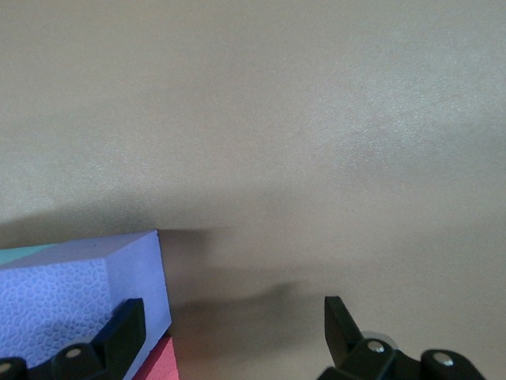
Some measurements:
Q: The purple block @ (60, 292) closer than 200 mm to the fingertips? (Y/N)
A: Y.
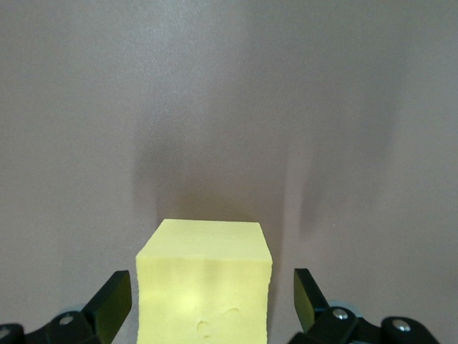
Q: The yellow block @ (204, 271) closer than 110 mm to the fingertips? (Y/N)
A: Y.
